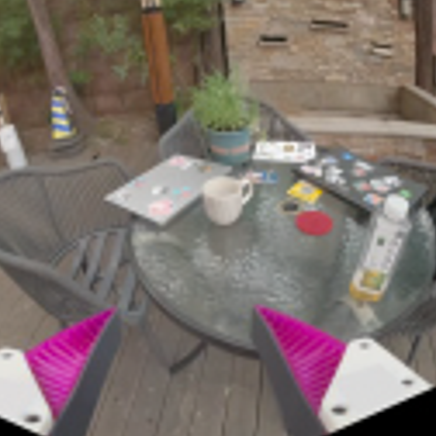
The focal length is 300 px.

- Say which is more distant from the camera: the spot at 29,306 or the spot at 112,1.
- Comparing the spot at 29,306 with the spot at 112,1, the object at greater depth is the spot at 112,1.
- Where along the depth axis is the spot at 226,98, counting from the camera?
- The camera sees the spot at 226,98 at a depth of 84.3 cm.
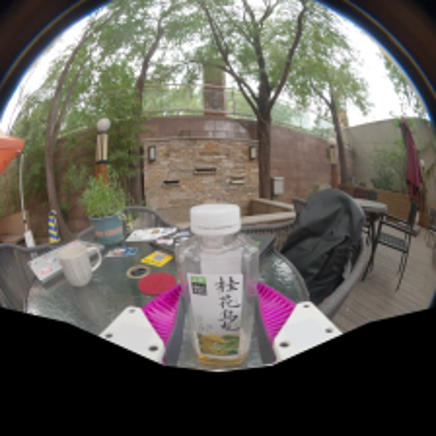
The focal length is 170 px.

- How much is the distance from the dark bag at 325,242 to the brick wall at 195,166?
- In the real scene, the dark bag at 325,242 and the brick wall at 195,166 are separated by 315.0 cm, point to point.
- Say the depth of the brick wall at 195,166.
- The brick wall at 195,166 lies at roughly 330.1 cm from the camera.
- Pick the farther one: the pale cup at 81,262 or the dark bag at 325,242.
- Of the pale cup at 81,262 and the dark bag at 325,242, the one sitting further away is the dark bag.
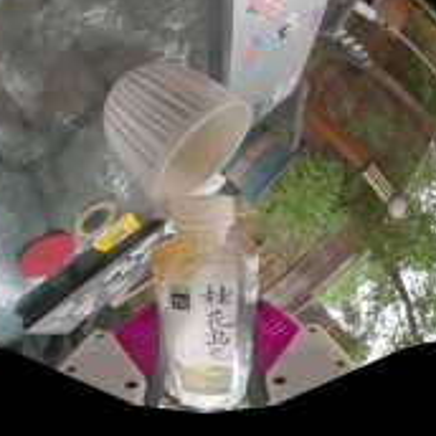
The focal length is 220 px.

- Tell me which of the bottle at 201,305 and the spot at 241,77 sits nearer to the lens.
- Of the bottle at 201,305 and the spot at 241,77, the one in front from the camera's view is the bottle at 201,305.
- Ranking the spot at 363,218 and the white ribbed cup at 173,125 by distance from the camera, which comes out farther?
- Measured from the camera, the farther of the spot at 363,218 and the white ribbed cup at 173,125 is the spot at 363,218.
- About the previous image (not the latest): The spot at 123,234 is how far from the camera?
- From where the picture was taken, the spot at 123,234 is about 63.4 cm away.
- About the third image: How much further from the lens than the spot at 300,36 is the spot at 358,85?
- The spot at 358,85 is more remote from the camera than the spot at 300,36 by 192.3 cm.
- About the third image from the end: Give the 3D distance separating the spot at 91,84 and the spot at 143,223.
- The spot at 143,223 lies at a distance from the spot at 91,84 of about 317.7 cm.
